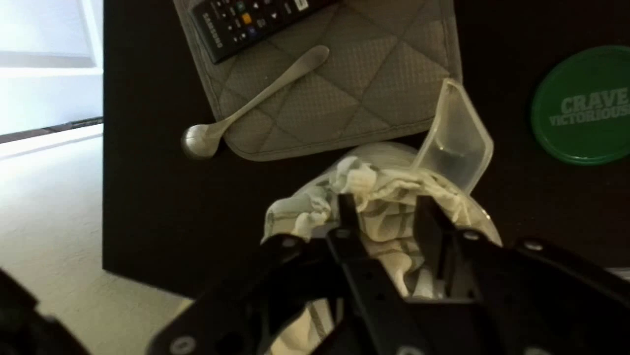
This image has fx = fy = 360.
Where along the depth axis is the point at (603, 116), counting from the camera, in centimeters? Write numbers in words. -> Twenty-seven centimetres
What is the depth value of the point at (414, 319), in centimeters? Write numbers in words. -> Eight centimetres
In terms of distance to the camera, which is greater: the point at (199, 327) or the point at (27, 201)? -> The point at (27, 201)
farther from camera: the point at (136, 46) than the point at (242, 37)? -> Yes
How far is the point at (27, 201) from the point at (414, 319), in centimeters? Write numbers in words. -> Sixty-four centimetres
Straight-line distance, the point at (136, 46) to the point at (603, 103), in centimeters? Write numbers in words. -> Thirty-eight centimetres
